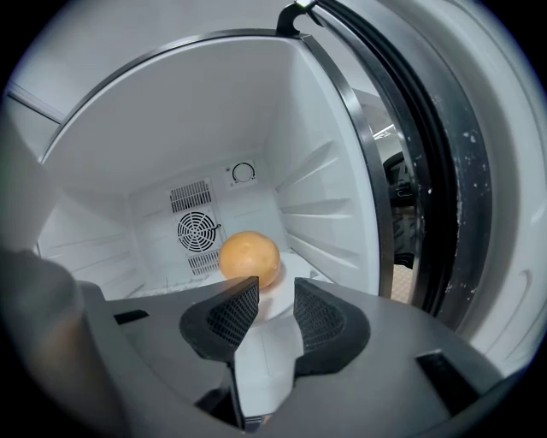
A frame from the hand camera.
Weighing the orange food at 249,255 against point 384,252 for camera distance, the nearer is point 384,252.
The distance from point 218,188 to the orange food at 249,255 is 18 centimetres.
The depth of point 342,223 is 10 centimetres.
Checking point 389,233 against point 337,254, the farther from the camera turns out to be point 337,254.
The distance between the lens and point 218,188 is 25 centimetres.
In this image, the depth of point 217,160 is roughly 23 centimetres.
